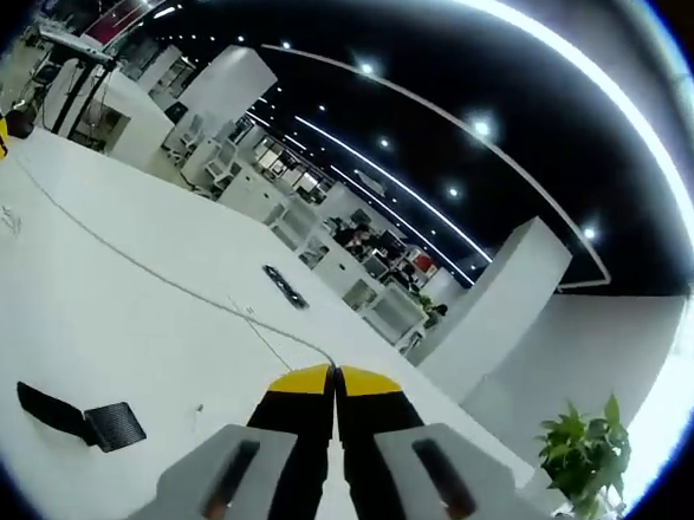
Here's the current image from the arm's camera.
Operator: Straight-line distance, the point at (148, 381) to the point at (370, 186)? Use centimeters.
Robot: 421.0 centimeters
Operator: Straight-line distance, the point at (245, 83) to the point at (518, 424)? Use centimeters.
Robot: 654.6 centimeters
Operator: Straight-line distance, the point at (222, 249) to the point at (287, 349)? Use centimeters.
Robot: 29.0 centimeters
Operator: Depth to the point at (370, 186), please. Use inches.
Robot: 161.2 inches
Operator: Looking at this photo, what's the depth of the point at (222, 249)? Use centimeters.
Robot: 53.1 centimeters
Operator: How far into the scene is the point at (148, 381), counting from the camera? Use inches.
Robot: 6.0 inches
